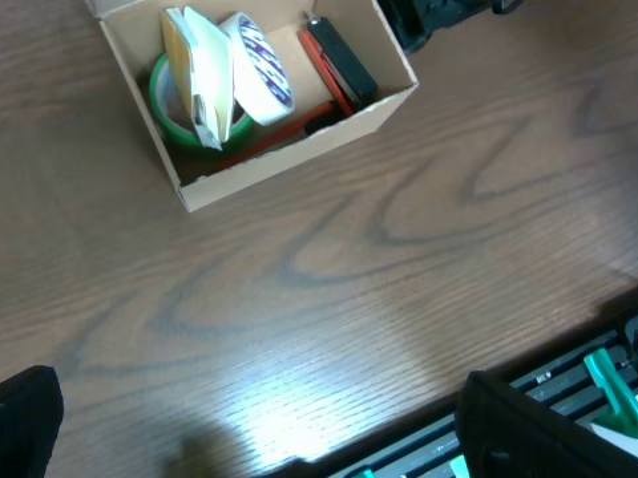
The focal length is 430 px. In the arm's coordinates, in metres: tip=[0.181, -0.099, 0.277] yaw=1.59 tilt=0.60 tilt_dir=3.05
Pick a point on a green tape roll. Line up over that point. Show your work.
Green tape roll: at (181, 137)
Where the gripper would land: (230, 323)
Error right in the picture ≈ -0.043 m
Error up in the picture ≈ 0.152 m
Picture right, in the arm's axes = (cos(yaw), sin(yaw)) = (cos(1.59), sin(1.59)) = (-0.019, 1.000)
Picture up, in the arm's axes = (-sin(yaw), cos(yaw)) = (-1.000, -0.019)
Move = error right × picture right + error up × picture up = -0.043 × (-0.019, 1.000) + 0.152 × (-1.000, -0.019) = (-0.151, -0.046) m
Goal = tip + move = (0.181, -0.099) + (-0.151, -0.046) = (0.030, -0.145) m
Distance to move = √((-0.151)² + (-0.046)²) = 0.158 m
Lined up already (within 0.02 m)? 0.158 ≥ 0.02, so no
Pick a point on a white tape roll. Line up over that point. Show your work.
White tape roll: at (263, 94)
Where the gripper would land: (230, 323)
Error right in the picture ≈ 0.021 m
Error up in the picture ≈ 0.176 m
Picture right, in the arm's axes = (cos(yaw), sin(yaw)) = (cos(1.59), sin(1.59)) = (-0.019, 1.000)
Picture up, in the arm's axes = (-sin(yaw), cos(yaw)) = (-1.000, -0.019)
Move = error right × picture right + error up × picture up = 0.021 × (-0.019, 1.000) + 0.176 × (-1.000, -0.019) = (-0.176, 0.018) m
Goal = tip + move = (0.181, -0.099) + (-0.176, 0.018) = (0.005, -0.081) m
Distance to move = √((-0.176)² + 0.018²) = 0.177 m
Lined up already (within 0.02 m)? 0.177 ≥ 0.02, so no
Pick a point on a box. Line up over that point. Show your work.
Box: at (128, 20)
Where the gripper would land: (230, 323)
Error right in the picture ≈ -0.080 m
Error up in the picture ≈ 0.224 m
Picture right, in the arm's axes = (cos(yaw), sin(yaw)) = (cos(1.59), sin(1.59)) = (-0.019, 1.000)
Picture up, in the arm's axes = (-sin(yaw), cos(yaw)) = (-1.000, -0.019)
Move = error right × picture right + error up × picture up = -0.080 × (-0.019, 1.000) + 0.224 × (-1.000, -0.019) = (-0.222, -0.084) m
Goal = tip + move = (0.181, -0.099) + (-0.222, -0.084) = (-0.041, -0.183) m
Distance to move = √((-0.222)² + (-0.084)²) = 0.237 m
Lined up already (within 0.02 m)? 0.237 ≥ 0.02, so no
